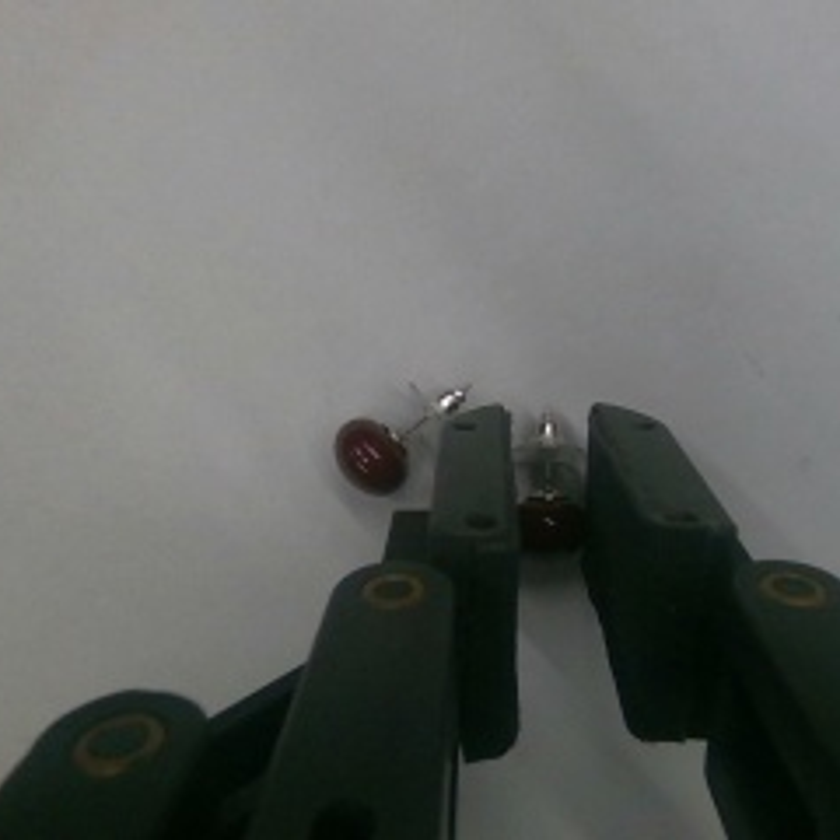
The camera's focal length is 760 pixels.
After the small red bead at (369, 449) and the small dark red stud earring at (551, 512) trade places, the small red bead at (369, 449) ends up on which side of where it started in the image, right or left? right
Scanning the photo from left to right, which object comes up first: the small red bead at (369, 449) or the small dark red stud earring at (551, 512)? the small red bead
